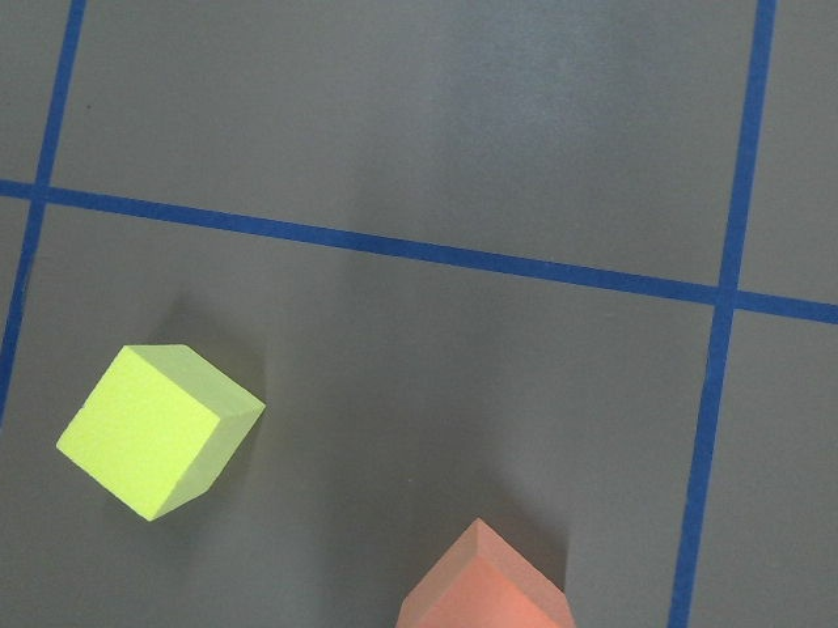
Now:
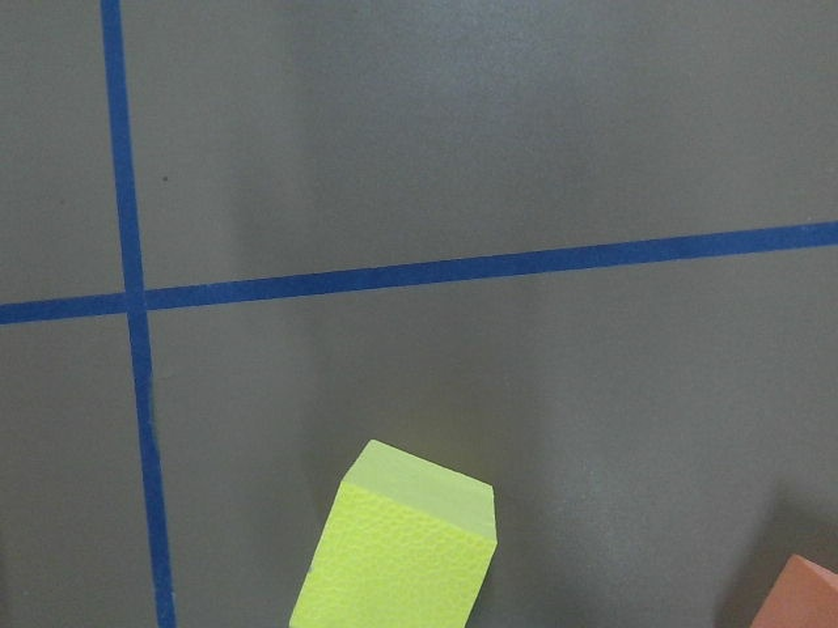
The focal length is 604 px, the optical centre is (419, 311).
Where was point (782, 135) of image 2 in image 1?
[535, 236]
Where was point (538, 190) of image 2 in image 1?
[373, 225]
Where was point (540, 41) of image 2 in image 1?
[400, 133]
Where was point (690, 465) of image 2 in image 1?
[420, 440]
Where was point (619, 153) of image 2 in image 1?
[430, 217]
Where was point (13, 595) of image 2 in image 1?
out of view
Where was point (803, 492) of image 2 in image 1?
[490, 483]
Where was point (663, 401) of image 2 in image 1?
[413, 389]
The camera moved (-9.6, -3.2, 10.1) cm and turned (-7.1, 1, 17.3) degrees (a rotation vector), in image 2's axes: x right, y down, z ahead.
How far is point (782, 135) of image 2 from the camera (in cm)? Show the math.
In image 1: (535, 236)
Lens distortion: small
Without the rotation = (535, 236) rotated by (7.1, -1, -17.3) degrees = (488, 129)
Parallax in x = 488 - 782 = -294 px
Pixels from centre = 488 - 419 = 69 px
Depth = (focal length * move right - pixels from centre * move ahead) / parallax = (604 * (-9.6) - 69 * 10.1) / (-294) = (-5798.4 - 696.9) / (-294) = -6495.3 / (-294) = 22.1 cm
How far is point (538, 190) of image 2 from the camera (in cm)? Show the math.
In image 1: (373, 225)
Lens distortion: small
Without the rotation = (373, 225) rotated by (7.1, -1, -17.3) degrees = (326, 168)
Parallax in x = 326 - 538 = -212 px
Pixels from centre = 326 - 419 = -93 px
Depth = (focal length * move right - pixels from centre * move ahead) / parallax = (604 * (-9.6) - (-93) * 10.1) / (-212) = (-5798.4 - (-939.3)) / (-212) = -4859.1 / (-212) = 22.9 cm
